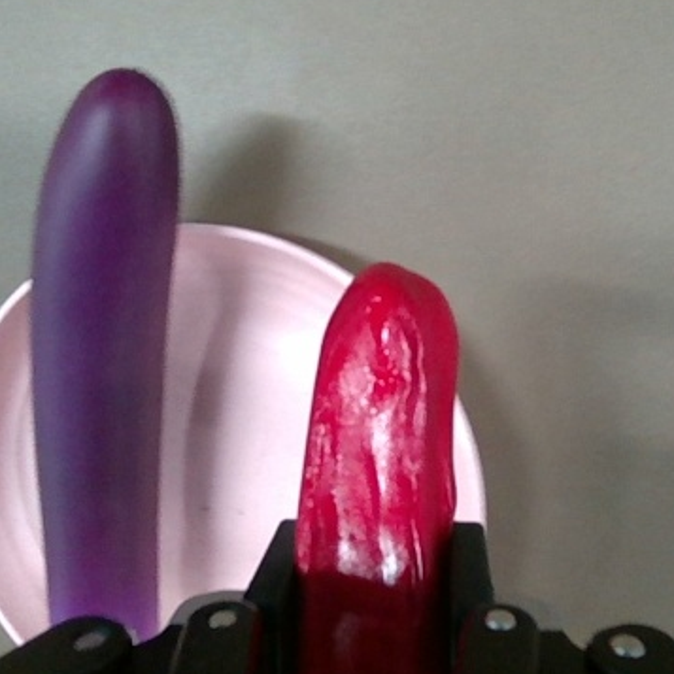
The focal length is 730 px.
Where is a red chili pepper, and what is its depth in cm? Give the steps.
Pixel: (376, 421)
Opposite edges: (298, 507), (452, 525)
Apparent size = √((452 - 298)² + (525 - 507)²) = 155 px
Physical size ≈ 3.0 cm
Depth = focal length × physical size / apparent size = 730 × 3.0 / 155 = 14.1 cm
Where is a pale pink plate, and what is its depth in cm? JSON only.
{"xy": [231, 401], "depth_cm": 27.3}
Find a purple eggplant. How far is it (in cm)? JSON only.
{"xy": [99, 346], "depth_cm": 21.4}
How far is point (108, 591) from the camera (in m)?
0.24
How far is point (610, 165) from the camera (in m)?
0.25
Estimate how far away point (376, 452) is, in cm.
13.6
